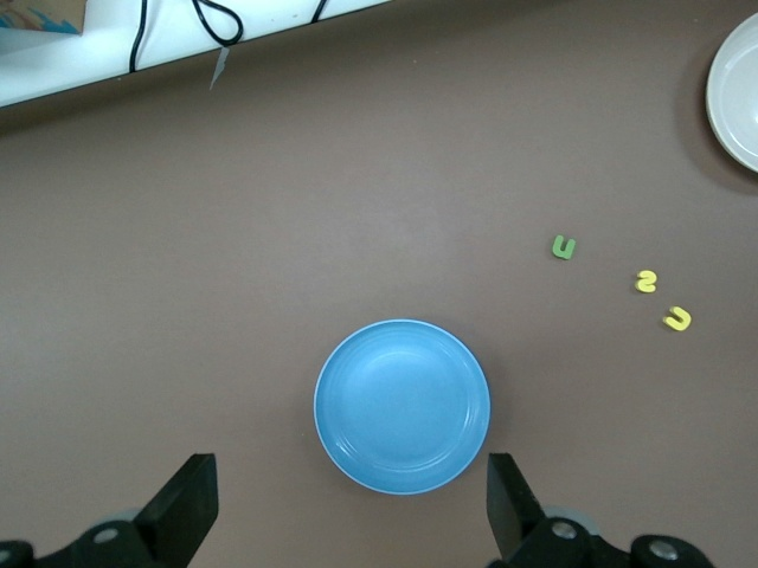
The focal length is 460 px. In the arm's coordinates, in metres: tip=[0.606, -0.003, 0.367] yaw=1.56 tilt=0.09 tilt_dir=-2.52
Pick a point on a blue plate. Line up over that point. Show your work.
Blue plate: pixel (403, 406)
Going straight down, the gripper lands at: (391, 337)
Gap right in the image ≈ 0.011 m
Gap up in the image ≈ -0.081 m
Image right, in the arm's axes = (cos(yaw), sin(yaw)) = (cos(1.56), sin(1.56)) = (0.011, 1.000)
Image up, in the arm's axes = (-sin(yaw), cos(yaw)) = (-1.000, 0.011)
Move = gap right · image right + gap up · image up = 0.011 · (0.011, 1.000) + (-0.081) · (-1.000, 0.011) = (0.081, 0.010) m
Target = tip + move = (0.606, -0.003) + (0.081, 0.010) = (0.687, 0.007) m
Length of the move = √(0.081² + 0.010²) = 0.082 m
Lined up already (within 0.02 m)? 0.082 ≥ 0.02, so no
